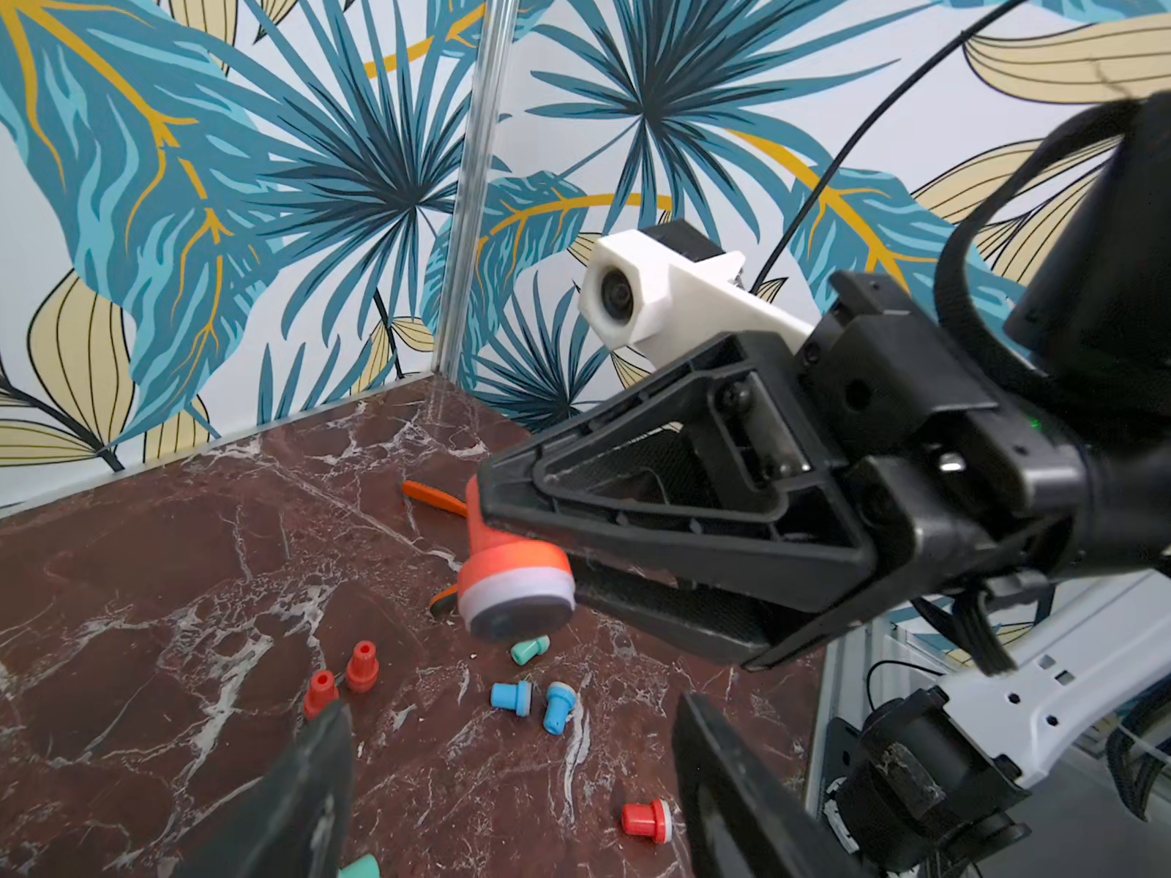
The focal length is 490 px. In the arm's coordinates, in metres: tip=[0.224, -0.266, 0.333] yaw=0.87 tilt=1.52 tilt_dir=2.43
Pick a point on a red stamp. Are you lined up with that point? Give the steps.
Red stamp: pixel (516, 578)
Where the gripper would land if lowered vertically: below the picture
Gap right in the picture ≈ -0.004 m
Gap up in the picture ≈ 0.017 m
Picture right, in the arm's axes = (cos(yaw), sin(yaw)) = (cos(0.87), sin(0.87)) = (0.645, 0.764)
Picture up, in the arm's axes = (-sin(yaw), cos(yaw)) = (-0.764, 0.645)
Move = gap right × picture right + gap up × picture up = -0.004 × (0.645, 0.764) + 0.017 × (-0.764, 0.645) = (-0.016, 0.008) m
Goal = tip + move = (0.224, -0.266) + (-0.016, 0.008) = (0.208, -0.258) m
Distance to move = √((-0.016)² + 0.008²) = 0.018 m
Lined up (within 0.02 m)? 0.018 < 0.02, so yes
